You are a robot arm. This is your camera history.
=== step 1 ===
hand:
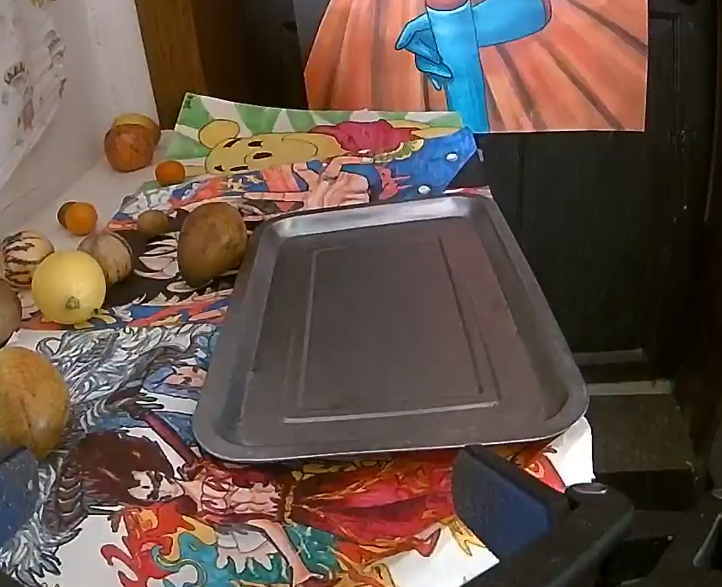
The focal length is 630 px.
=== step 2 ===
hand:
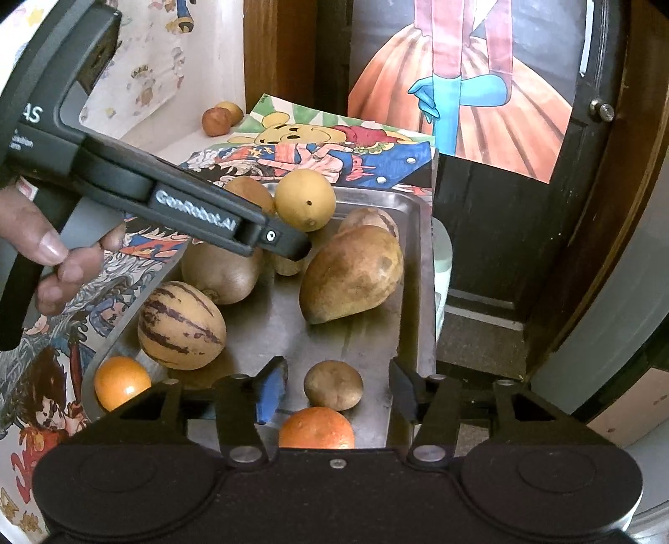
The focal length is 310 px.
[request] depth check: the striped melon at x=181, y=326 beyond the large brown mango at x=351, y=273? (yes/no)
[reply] No
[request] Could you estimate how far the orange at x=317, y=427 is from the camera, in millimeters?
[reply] 124 millimeters
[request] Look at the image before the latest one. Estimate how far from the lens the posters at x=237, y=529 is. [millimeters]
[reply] 273 millimeters
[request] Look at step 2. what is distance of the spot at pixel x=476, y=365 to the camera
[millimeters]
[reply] 914 millimeters
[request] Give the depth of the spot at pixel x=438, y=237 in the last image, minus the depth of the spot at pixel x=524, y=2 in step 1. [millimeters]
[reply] -189 millimeters
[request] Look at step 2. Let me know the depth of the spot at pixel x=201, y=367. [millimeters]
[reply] 172 millimeters
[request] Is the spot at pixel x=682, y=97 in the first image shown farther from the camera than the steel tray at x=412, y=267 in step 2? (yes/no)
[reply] Yes
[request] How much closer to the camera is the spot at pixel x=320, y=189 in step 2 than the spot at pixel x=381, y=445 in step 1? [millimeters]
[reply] 48 millimeters
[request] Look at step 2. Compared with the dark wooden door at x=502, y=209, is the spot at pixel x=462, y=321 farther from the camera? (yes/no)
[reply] Yes
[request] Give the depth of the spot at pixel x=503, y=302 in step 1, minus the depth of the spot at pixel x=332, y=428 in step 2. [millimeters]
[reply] 296 millimeters
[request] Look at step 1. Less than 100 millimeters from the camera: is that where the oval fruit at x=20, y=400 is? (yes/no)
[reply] No
